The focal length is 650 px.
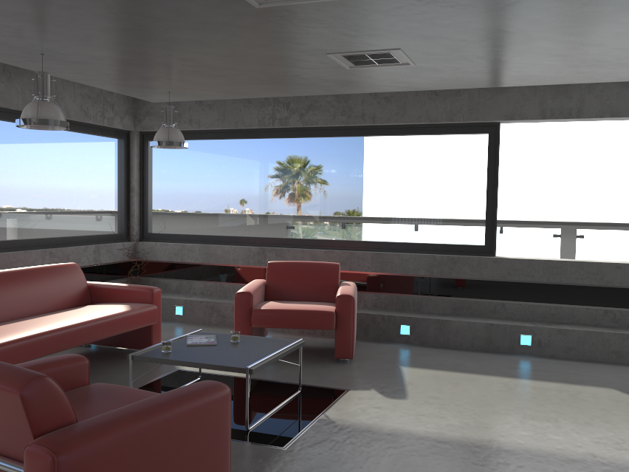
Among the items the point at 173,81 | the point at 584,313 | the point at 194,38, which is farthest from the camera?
the point at 584,313

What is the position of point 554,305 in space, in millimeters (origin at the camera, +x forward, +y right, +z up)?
(7084, 2575, -747)

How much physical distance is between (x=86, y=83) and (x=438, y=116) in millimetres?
3766

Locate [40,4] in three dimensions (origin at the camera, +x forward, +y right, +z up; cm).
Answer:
(372, -156, 132)

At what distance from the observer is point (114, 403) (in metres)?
3.25

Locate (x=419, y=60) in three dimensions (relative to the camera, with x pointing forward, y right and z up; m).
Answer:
(5.05, 0.81, 1.35)

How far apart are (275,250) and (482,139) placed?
2786mm

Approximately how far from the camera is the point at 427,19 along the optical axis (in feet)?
12.9

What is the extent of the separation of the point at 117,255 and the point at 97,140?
4.88 ft

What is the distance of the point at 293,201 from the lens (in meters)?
8.24

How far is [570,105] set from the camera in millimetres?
6949

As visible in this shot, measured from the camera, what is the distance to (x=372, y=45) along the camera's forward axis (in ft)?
15.1

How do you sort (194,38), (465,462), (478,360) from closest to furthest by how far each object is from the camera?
(465,462) → (194,38) → (478,360)

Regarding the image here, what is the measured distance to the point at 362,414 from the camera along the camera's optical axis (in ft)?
15.7

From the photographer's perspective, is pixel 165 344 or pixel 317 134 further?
pixel 317 134

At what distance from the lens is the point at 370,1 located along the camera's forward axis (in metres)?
3.61

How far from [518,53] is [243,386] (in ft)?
11.0

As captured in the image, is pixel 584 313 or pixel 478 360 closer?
pixel 478 360

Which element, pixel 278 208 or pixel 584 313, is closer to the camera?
pixel 584 313

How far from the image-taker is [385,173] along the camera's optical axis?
7.83 metres

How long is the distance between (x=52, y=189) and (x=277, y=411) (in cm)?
431

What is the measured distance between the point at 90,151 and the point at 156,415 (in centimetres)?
615

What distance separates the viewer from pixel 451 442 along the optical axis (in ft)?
14.0
